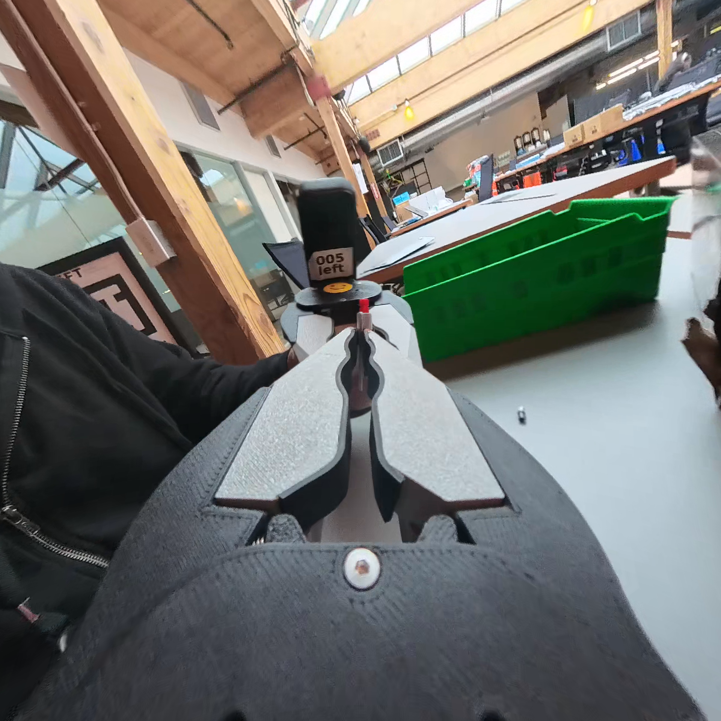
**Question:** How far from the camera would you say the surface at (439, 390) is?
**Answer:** 0.095m

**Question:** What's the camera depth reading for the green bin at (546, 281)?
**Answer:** 0.334m

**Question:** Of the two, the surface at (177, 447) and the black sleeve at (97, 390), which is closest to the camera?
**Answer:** the black sleeve at (97, 390)

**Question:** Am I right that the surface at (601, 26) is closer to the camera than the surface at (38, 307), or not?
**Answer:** nope

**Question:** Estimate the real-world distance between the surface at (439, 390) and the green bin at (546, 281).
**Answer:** 0.315m

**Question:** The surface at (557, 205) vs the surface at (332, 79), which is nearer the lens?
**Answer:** the surface at (557, 205)

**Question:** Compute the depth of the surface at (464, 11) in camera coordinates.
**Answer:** 3.710m

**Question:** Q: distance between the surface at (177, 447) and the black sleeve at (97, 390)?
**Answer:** 0.104m

